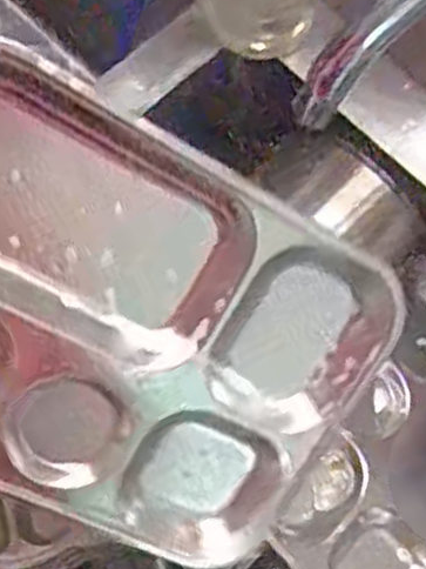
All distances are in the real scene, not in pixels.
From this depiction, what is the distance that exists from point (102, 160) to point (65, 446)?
17.1 centimetres

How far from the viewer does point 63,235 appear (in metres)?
0.499

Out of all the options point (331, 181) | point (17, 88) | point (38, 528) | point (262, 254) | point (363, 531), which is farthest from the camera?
point (331, 181)

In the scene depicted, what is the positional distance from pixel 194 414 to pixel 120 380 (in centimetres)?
5.2

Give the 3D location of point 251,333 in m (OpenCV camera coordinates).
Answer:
(0.026, 0.033, 0.584)

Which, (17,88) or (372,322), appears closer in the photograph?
(17,88)

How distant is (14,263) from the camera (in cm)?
49.4

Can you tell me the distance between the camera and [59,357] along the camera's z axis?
0.513m

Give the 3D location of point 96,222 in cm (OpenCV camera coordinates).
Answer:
(-6.5, -3.3, 49.9)

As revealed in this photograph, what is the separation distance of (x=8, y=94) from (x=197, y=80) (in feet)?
1.174

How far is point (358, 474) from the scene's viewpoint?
65.6cm

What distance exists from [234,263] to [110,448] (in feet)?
0.447

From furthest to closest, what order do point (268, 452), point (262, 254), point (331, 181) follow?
point (331, 181) → point (268, 452) → point (262, 254)

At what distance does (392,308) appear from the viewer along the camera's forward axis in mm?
537

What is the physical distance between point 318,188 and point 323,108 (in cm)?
35.0

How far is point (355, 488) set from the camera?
25.71 inches

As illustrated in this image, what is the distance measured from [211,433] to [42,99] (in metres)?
0.221

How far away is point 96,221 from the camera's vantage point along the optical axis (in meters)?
0.499

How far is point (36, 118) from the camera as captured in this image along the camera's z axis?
467mm

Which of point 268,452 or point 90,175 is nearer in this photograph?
point 90,175

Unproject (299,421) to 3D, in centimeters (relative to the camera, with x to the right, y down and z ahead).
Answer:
(5.5, 8.7, 54.7)

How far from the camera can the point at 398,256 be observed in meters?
0.770

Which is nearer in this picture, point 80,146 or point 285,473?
point 80,146
